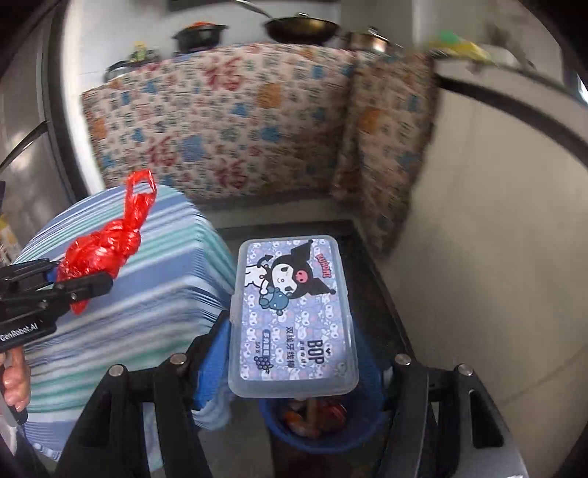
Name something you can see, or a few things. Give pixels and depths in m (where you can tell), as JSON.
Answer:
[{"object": "white wall", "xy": [496, 239]}, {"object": "blue trash bin", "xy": [323, 423], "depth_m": 0.468}, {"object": "patterned fabric-covered counter", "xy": [228, 121], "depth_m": 0.616}, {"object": "cartoon label", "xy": [294, 316], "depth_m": 0.105}]

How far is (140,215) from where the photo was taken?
15.7cm

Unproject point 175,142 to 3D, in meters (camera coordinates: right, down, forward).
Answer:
(-0.382, -0.374, 0.623)

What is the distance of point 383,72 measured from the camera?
0.453 meters

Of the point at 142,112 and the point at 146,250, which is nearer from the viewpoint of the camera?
the point at 146,250

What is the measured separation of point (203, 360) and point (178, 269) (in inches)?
10.05

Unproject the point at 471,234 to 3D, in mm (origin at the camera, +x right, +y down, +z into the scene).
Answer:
(358, -39, 339)

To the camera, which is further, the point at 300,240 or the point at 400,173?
the point at 400,173

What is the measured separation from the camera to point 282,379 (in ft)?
0.285

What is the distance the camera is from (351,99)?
1.922 feet

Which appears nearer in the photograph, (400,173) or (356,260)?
(400,173)

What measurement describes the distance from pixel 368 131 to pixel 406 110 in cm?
15.8

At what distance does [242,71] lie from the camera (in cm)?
50.1

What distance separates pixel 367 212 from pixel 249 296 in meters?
0.663

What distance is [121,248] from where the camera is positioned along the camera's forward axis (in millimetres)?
145

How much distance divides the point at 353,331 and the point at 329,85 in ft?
2.422

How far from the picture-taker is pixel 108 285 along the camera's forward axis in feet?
0.455

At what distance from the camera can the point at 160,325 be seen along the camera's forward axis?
0.231m
